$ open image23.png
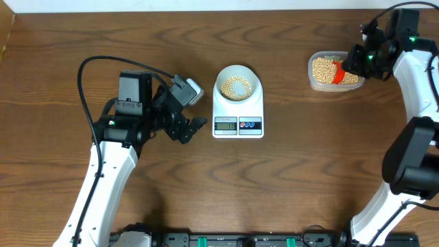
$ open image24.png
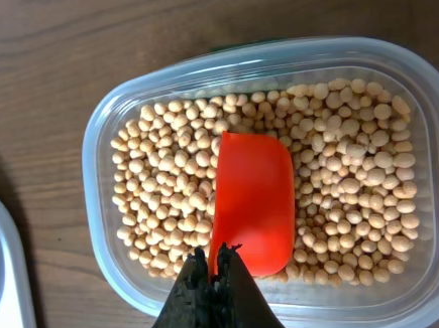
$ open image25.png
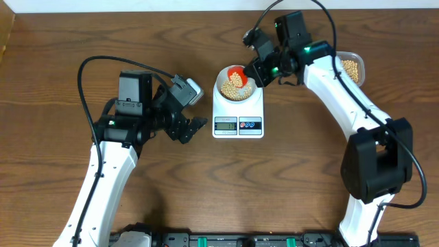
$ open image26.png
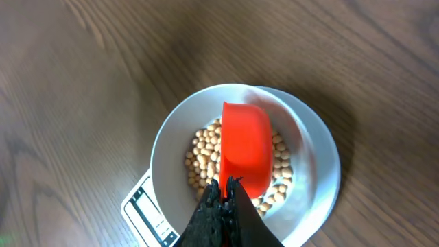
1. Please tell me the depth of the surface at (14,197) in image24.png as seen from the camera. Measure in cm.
27.9
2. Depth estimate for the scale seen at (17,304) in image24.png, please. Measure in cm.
26.0
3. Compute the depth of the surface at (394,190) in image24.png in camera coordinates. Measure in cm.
14.2
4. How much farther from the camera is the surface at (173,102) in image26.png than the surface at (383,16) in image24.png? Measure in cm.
9.8
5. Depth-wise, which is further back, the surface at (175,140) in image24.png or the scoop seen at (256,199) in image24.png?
surface at (175,140) in image24.png
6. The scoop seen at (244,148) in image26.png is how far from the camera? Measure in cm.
12.0
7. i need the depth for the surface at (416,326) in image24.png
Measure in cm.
12.2
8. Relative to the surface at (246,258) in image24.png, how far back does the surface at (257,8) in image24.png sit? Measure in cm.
7.8
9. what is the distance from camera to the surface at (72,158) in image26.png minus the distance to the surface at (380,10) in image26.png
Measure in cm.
8.8
